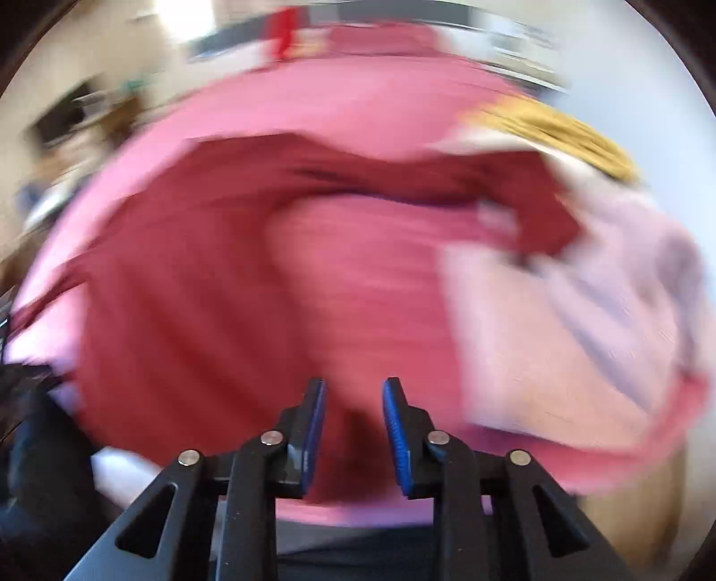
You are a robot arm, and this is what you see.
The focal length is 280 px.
<question>How far is the point at column 310, row 254 from where the picture was taken (cm)? Round it. Answer in a sentence.</question>
<answer>By my estimate, the point at column 310, row 254 is 27 centimetres from the camera.</answer>
<question>How far is the point at column 490, row 369 from where the picture was taken (cm)? Round it. Answer in a sentence.</question>
<answer>By my estimate, the point at column 490, row 369 is 20 centimetres from the camera.</answer>
<question>How far is the point at column 403, row 207 from where the picture was taken (cm)? Round it. Answer in a sentence.</question>
<answer>By my estimate, the point at column 403, row 207 is 29 centimetres from the camera.</answer>
<question>How far is the point at column 424, row 275 from where the picture was taken (cm)? Round it. Answer in a sentence.</question>
<answer>By my estimate, the point at column 424, row 275 is 24 centimetres from the camera.</answer>
<question>How far is the point at column 583, row 337 from where the picture was taken (cm)? Round it. Answer in a sentence.</question>
<answer>By my estimate, the point at column 583, row 337 is 19 centimetres from the camera.</answer>
<question>How far is the point at column 441, row 393 from where the picture was taken (cm)? Round it. Answer in a sentence.</question>
<answer>By my estimate, the point at column 441, row 393 is 20 centimetres from the camera.</answer>
<question>Find out if the point at column 219, row 177 is farther than 60 centimetres from the camera
(Y/N)</question>
<answer>N</answer>
<question>Estimate the distance that separates the point at column 219, row 177 and the point at column 403, row 207. Give it in cm. Round it. Answer in a sentence.</question>
<answer>Going straight from the point at column 219, row 177 to the point at column 403, row 207 covers 29 centimetres.</answer>
